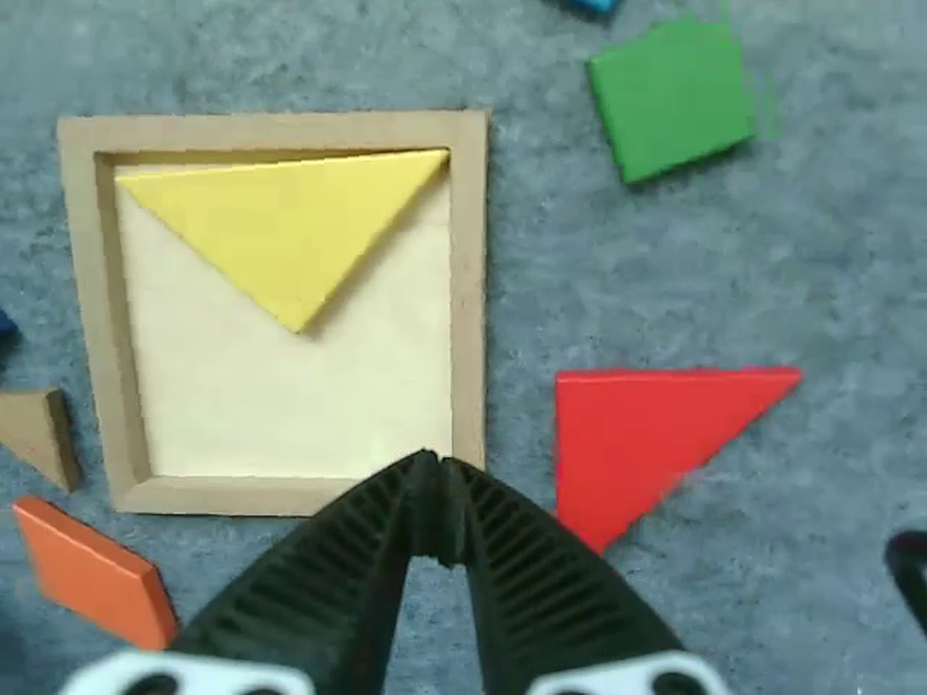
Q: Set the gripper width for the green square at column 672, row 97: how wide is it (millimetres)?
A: ~36mm.
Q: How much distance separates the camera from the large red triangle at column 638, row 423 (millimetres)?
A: ~187mm.
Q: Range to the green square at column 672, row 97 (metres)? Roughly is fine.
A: ~0.17m.
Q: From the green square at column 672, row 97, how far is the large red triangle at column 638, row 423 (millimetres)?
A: ~88mm.
